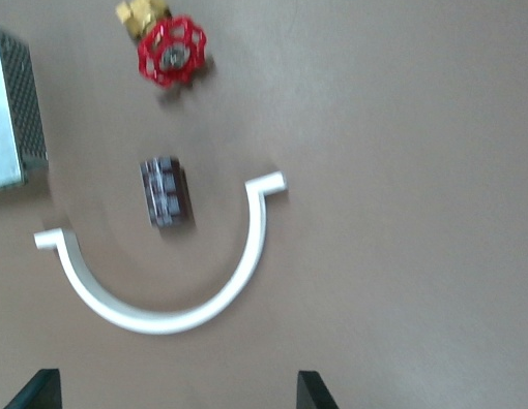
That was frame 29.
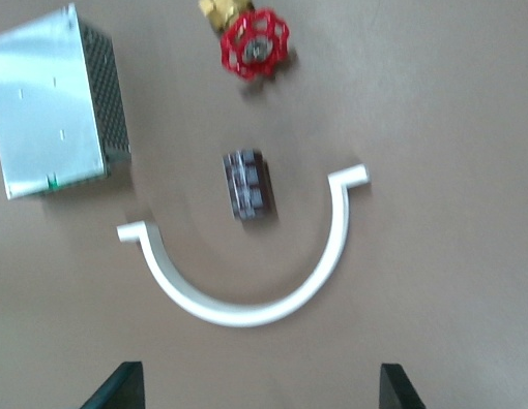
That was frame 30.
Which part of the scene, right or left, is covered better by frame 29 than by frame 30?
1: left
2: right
2
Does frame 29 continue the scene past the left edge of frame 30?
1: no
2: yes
1
